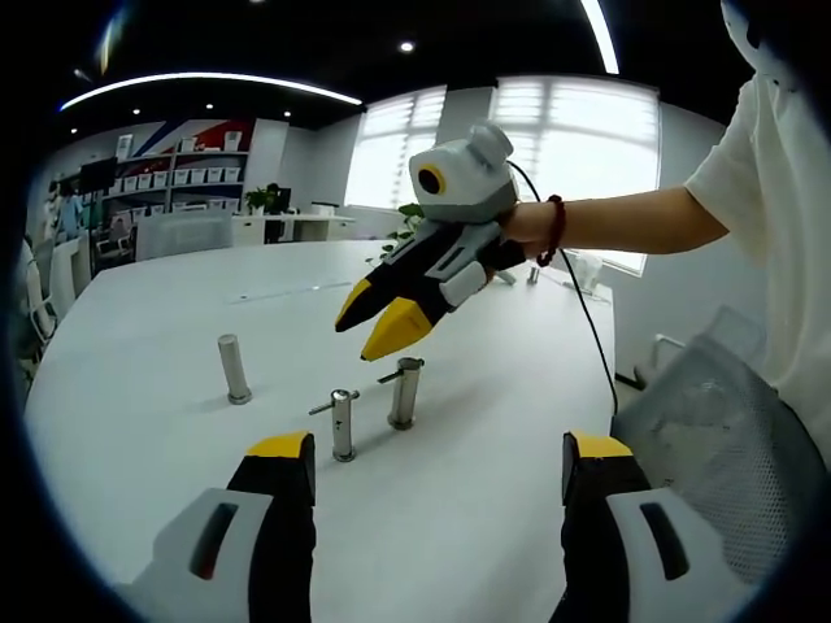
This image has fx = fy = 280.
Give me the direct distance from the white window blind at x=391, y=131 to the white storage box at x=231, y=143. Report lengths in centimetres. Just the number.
300.6
